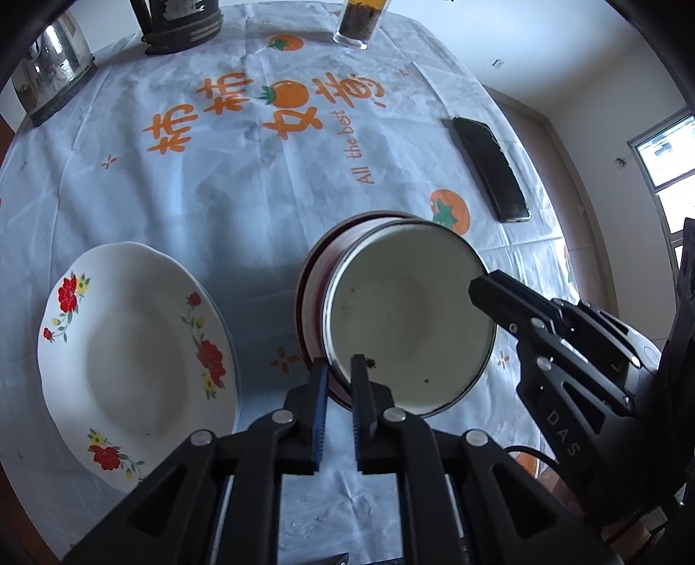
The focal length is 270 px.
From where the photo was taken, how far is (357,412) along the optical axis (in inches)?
3.27

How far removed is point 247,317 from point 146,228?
123mm

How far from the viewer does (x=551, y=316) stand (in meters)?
0.109

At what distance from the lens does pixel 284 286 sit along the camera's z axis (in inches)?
7.87

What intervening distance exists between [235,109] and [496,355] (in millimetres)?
381

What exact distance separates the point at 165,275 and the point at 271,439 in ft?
0.432

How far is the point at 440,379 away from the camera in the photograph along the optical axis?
0.155 m

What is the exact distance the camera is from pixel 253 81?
0.226m

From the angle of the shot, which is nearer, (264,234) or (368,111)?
(264,234)

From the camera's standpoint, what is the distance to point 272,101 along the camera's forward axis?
226 millimetres

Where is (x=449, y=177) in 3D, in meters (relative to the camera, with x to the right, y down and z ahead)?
(0.125, -0.137, 0.263)

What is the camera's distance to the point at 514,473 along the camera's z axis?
0.048 meters

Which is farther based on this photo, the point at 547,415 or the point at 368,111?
the point at 368,111

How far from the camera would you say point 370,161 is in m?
0.239

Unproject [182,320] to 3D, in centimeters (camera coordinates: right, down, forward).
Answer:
(-10.1, 1.5, 14.9)

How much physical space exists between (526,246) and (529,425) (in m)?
0.230

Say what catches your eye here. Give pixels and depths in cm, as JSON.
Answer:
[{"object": "white enamel bowl", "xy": [408, 317], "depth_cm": 16.8}, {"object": "red-sided bowl", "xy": [315, 278], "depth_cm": 13.0}]

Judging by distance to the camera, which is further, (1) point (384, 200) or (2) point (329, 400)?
(1) point (384, 200)
